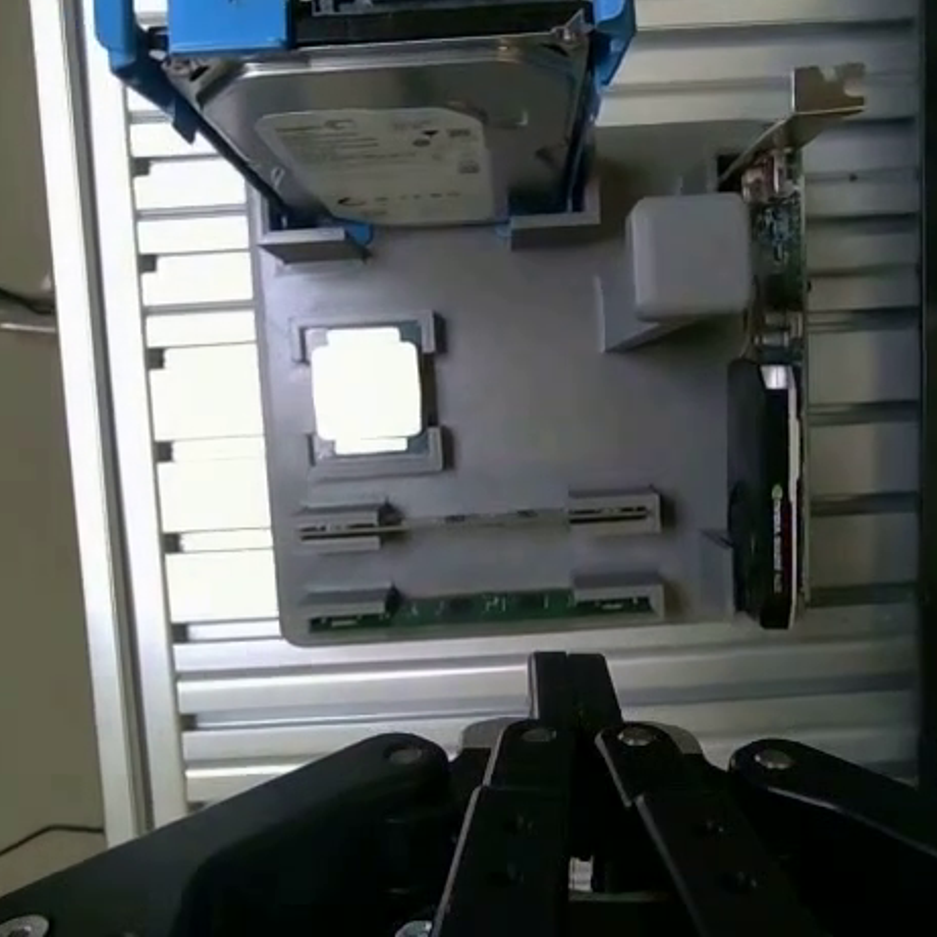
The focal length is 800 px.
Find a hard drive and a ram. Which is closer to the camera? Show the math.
Hard drive: at (408, 123), depth ≈ 21.6 cm
Ram: at (467, 608), depth ≈ 32.7 cm
Compare the depths: 21.6 < 32.7
Answer: hard drive
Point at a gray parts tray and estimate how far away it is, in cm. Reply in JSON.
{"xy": [528, 398], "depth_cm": 33.3}
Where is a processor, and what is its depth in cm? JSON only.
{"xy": [365, 392], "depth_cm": 31.9}
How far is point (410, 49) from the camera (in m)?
0.181
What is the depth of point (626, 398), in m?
0.333
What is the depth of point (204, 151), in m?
0.336
